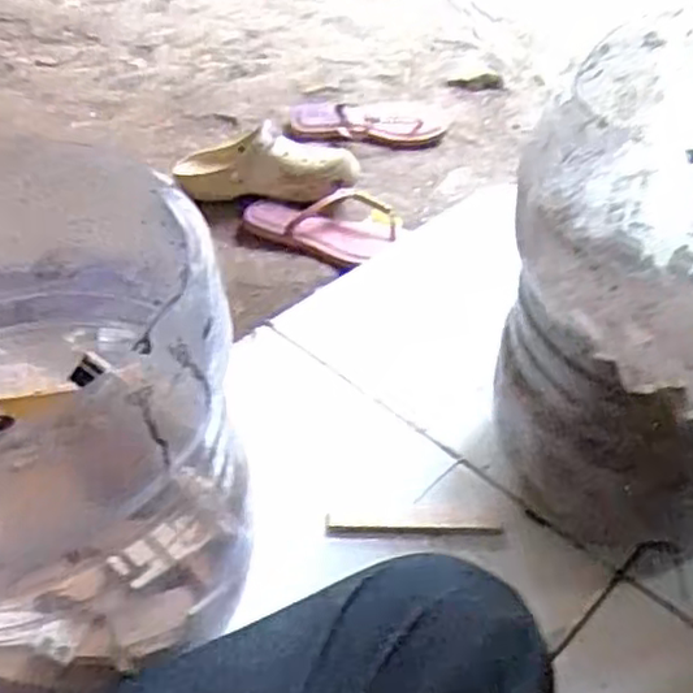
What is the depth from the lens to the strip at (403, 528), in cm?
62.9
